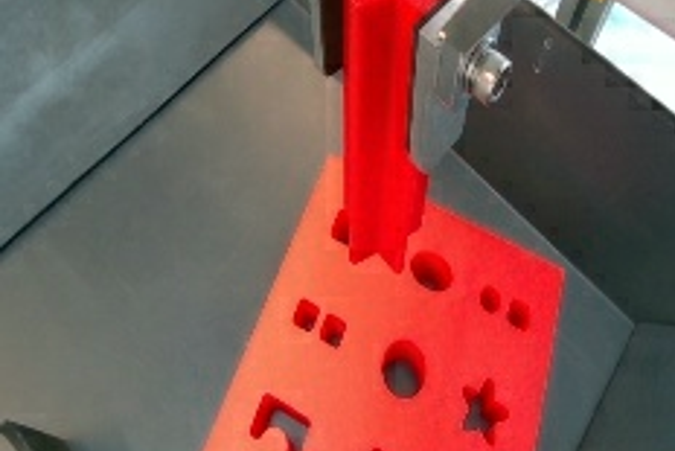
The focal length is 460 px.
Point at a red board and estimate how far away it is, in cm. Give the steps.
Location: (312, 429)
Edge pixels: (259, 326), (532, 442)
Size in the image = √((532 - 259)² + (442 - 326)²) = 297 px
Actual size ≈ 22.6 cm
Distance from the camera = focal length × actual size / size in the image = 460 × 22.6 / 297 = 35.0 cm
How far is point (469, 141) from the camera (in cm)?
48.4
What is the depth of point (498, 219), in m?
0.47
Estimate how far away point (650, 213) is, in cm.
37.6
